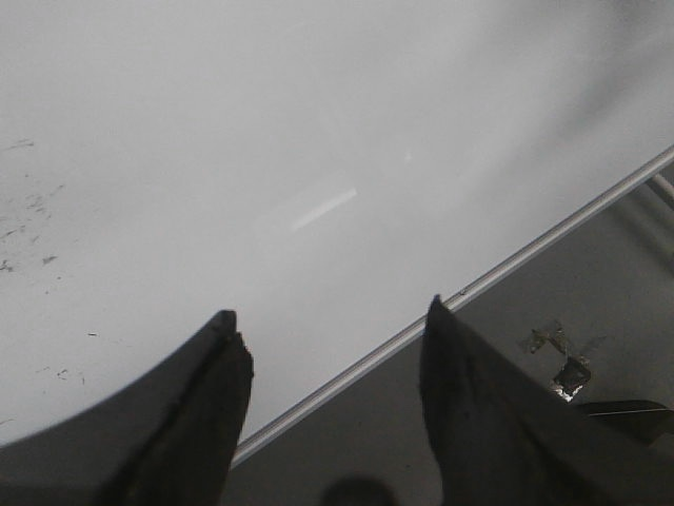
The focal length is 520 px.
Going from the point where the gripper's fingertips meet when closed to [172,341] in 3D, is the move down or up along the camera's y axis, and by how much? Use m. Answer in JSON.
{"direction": "down", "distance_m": 0.037}

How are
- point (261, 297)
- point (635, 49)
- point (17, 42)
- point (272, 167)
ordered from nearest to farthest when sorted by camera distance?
point (17, 42) → point (272, 167) → point (261, 297) → point (635, 49)

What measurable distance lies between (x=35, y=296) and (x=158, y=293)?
63 mm

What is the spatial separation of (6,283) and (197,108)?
134 millimetres

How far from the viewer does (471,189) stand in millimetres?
386

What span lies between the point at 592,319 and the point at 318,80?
921 mm

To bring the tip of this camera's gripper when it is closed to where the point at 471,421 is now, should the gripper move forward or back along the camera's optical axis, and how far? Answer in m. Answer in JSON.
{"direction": "back", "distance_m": 0.032}

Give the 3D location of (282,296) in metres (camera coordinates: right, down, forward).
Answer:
(-0.038, 0.045, 0.356)

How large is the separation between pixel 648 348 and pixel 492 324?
0.288m

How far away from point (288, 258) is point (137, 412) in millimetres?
273

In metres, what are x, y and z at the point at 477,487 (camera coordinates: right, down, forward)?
(0.022, 0.039, 0.081)

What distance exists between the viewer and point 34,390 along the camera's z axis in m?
0.308

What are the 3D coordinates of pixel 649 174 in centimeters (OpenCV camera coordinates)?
(27.7, -5.1, 46.6)

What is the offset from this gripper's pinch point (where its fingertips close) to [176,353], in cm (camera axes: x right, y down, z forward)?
(-2.7, -1.2, -2.6)

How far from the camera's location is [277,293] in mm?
353

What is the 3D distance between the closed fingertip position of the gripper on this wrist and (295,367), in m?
0.286

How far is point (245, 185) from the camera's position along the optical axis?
305 millimetres

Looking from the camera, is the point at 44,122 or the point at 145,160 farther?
the point at 145,160

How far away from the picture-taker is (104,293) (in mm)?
298

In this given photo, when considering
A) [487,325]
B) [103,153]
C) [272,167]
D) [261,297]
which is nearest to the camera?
[103,153]

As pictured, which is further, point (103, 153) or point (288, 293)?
point (288, 293)

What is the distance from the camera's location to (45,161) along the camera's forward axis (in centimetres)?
25.2

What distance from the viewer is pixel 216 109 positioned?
0.276 metres

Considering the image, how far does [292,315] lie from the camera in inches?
14.47

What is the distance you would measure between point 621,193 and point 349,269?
0.266 m

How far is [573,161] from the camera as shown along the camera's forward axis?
1.382 feet

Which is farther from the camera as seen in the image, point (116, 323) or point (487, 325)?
point (487, 325)
